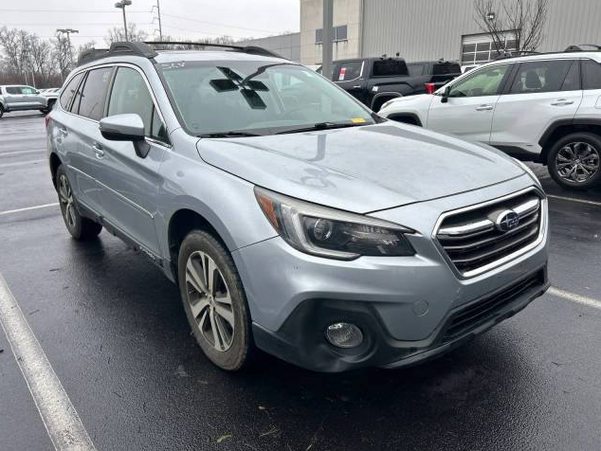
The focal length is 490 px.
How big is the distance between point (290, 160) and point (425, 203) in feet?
2.40

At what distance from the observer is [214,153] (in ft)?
8.67

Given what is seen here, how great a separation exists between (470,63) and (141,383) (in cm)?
2968

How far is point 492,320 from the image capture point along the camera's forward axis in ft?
7.80

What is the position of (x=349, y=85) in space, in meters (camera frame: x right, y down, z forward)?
(1.34, -3.85, 13.49)

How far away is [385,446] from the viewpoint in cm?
222

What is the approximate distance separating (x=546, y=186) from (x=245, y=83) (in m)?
5.62

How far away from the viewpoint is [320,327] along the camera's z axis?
6.99 ft

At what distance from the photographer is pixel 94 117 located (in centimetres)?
412

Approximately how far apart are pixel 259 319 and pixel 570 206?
5379 millimetres

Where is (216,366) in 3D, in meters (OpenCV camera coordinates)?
(-0.48, 0.80, 2.79)

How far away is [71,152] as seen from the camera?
14.5 ft

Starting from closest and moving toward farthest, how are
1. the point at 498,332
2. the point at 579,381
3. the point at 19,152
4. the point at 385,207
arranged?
the point at 385,207, the point at 579,381, the point at 498,332, the point at 19,152

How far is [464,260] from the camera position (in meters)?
2.22

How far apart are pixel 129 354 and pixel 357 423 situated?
1486 millimetres

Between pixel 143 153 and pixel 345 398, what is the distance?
192 cm

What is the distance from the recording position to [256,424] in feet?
7.78

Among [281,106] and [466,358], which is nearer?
[466,358]

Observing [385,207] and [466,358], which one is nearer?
[385,207]

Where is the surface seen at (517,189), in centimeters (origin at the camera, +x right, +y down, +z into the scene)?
(113, -19, 257)

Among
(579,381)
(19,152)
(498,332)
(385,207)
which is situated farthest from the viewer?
(19,152)

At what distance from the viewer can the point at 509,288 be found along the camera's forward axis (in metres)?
2.43

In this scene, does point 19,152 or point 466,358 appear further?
point 19,152
